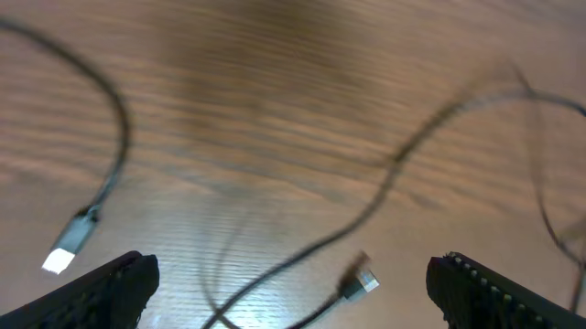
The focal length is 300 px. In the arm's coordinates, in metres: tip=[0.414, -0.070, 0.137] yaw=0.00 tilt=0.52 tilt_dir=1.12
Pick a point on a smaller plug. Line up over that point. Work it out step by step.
Smaller plug: pixel (74, 236)
Going straight down, the gripper lands at: (249, 209)
Error right in the image ≈ -0.121 m
Error up in the image ≈ -0.016 m
Image right, in the arm's axes = (cos(yaw), sin(yaw)) = (cos(0.00), sin(0.00)) = (1.000, 0.000)
Image up, in the arm's axes = (-sin(yaw), cos(yaw)) = (0.000, 1.000)
Move = error right × image right + error up × image up = -0.121 × (1.000, 0.000) + (-0.016) × (0.000, 1.000) = (-0.121, -0.016) m
New position = tip + move = (0.414, -0.070) + (-0.121, -0.016) = (0.293, -0.086) m
Distance to move = √((-0.121)² + (-0.016)²) = 0.122 m
Lined up already (within 0.02 m)? 0.122 ≥ 0.02, so no
